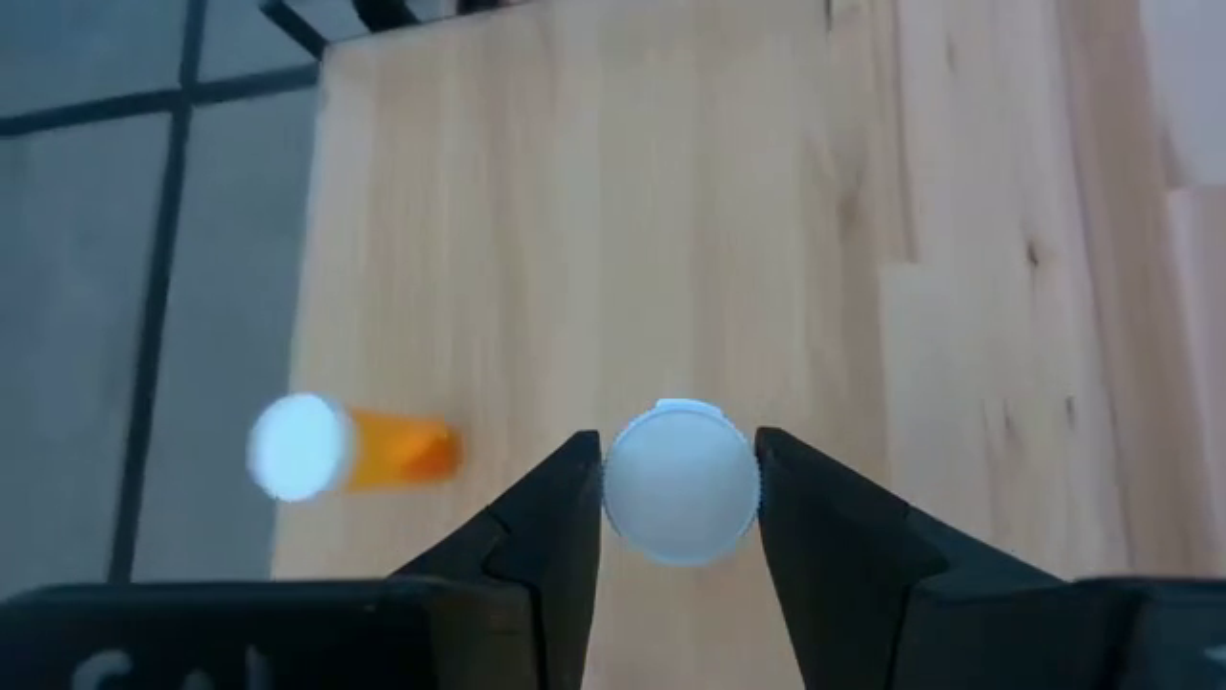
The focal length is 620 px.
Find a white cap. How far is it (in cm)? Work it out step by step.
Location: (682, 480)
Edges: (629, 426), (735, 542)
Apparent span = sqrt((735 - 629)^2 + (542 - 426)^2) = 157 px
Actual span ≈ 2.5 cm
Depth = focal length * actual span / apparent span = 620 * 2.5 / 157 = 9.9 cm
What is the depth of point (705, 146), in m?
0.20
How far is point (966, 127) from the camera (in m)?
0.32
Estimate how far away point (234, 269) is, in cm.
144.3
